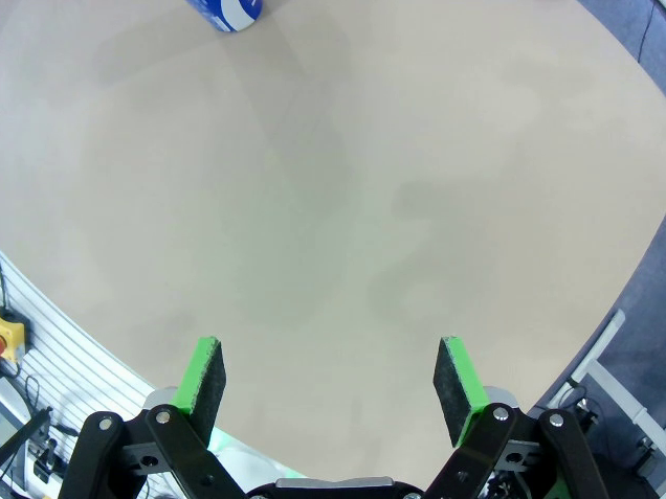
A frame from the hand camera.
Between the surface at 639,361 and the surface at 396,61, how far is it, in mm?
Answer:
1654 mm
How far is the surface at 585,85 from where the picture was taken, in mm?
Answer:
285 mm
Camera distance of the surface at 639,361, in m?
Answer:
1.173 m
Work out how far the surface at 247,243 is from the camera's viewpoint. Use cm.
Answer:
33.3 cm
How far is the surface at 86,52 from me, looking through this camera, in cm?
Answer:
30.0 cm
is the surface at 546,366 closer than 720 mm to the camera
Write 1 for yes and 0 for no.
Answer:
1
